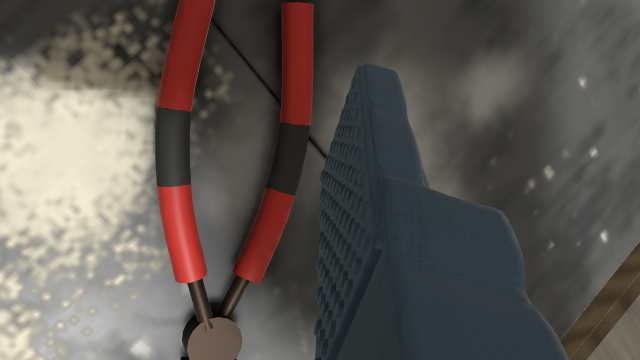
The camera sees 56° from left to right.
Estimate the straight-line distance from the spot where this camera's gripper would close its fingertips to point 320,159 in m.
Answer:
0.11

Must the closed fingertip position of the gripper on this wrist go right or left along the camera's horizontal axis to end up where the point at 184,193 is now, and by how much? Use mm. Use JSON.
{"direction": "left", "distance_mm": 53}

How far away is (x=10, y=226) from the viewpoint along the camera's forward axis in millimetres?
209

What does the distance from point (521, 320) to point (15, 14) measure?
19.5 cm

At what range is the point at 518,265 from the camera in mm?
80

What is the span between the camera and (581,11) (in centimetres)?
30.2

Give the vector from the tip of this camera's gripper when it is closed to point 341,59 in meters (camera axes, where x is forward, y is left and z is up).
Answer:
(0.108, -0.005, 0.036)

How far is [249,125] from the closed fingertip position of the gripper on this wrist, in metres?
0.10

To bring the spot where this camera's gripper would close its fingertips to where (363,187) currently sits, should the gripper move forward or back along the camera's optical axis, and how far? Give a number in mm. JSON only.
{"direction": "back", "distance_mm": 49}

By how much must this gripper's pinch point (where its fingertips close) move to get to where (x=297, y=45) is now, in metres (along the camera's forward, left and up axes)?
(0.087, 0.012, 0.037)

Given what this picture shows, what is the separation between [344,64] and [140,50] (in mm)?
83

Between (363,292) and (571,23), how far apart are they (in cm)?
26.5

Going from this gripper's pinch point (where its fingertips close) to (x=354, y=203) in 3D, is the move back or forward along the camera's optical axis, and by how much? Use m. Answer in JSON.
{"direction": "back", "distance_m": 0.048}

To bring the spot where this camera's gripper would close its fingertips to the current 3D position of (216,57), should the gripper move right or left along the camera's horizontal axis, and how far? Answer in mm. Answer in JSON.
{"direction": "left", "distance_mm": 43}

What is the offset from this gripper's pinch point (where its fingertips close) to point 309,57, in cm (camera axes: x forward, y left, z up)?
(9.0, 0.8, 3.3)

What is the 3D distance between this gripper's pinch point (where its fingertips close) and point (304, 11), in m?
0.10

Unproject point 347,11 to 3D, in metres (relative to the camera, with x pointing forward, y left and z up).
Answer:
(0.250, -0.011, 0.070)

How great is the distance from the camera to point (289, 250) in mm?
255

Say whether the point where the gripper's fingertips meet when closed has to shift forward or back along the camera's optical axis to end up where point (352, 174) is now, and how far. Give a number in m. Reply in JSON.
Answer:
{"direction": "back", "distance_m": 0.039}

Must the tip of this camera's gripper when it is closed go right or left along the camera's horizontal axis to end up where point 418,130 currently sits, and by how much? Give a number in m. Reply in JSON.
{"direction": "right", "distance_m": 0.041}
